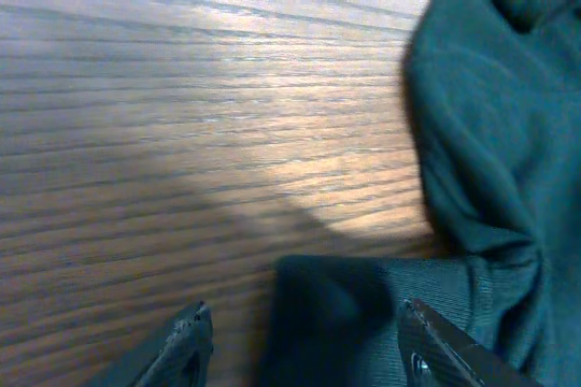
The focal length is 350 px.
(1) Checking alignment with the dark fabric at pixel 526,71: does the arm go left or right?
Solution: Right.
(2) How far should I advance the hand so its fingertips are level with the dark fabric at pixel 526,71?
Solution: 12.8 cm.
